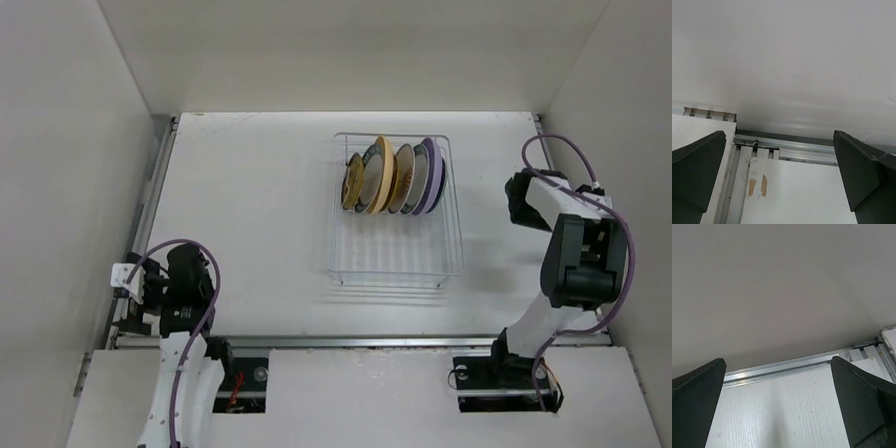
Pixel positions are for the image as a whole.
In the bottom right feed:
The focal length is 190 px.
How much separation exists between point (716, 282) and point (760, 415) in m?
0.188

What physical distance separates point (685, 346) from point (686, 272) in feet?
0.417

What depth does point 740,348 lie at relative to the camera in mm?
294

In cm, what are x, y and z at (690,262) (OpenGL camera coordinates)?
(-8.4, 6.6, -16.4)

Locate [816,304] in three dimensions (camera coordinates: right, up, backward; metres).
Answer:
(0.044, 0.042, -0.248)

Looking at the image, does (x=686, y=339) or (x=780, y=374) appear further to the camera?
(x=780, y=374)

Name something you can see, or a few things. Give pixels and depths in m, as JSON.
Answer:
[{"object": "rail", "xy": [783, 368], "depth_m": 0.305}]

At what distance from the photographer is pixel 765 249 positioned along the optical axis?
6.66 inches

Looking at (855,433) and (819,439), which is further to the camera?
(819,439)

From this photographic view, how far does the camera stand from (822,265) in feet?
0.647

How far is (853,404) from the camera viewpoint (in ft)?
0.337

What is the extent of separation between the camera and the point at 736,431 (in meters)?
0.254

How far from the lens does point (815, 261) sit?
19.1 centimetres

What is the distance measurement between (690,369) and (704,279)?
193 millimetres

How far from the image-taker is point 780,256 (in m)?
0.179

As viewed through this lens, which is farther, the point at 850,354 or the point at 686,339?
the point at 850,354

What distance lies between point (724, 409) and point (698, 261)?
205 millimetres

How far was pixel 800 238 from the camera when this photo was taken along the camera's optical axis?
6.61 inches
